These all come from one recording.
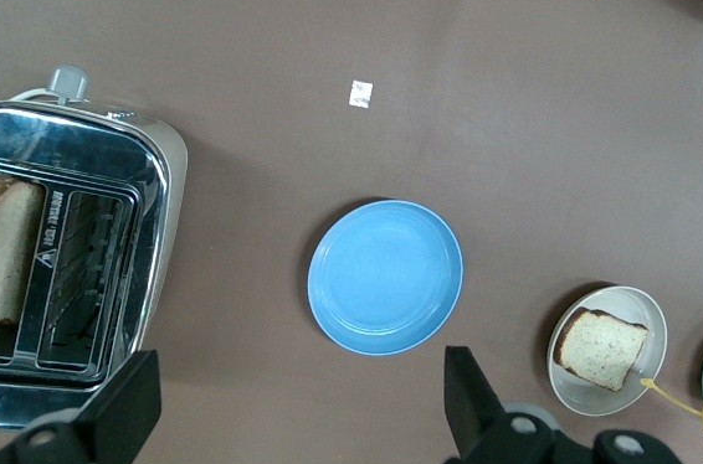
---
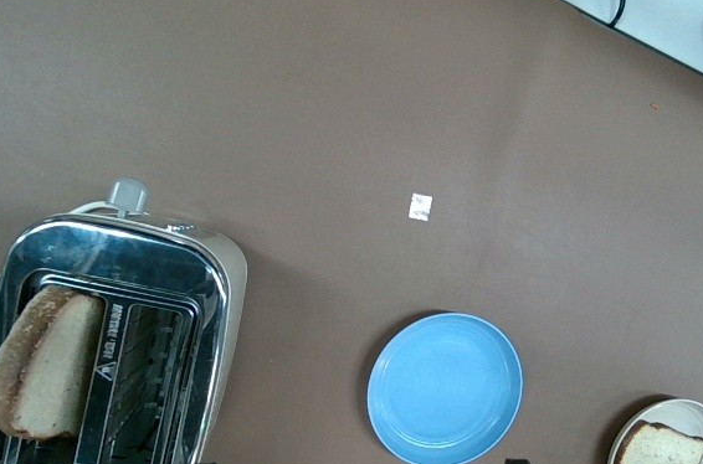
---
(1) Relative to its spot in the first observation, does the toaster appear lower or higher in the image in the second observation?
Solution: Lower
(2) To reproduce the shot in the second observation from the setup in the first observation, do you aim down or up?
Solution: Up
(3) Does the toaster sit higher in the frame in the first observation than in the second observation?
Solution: Yes
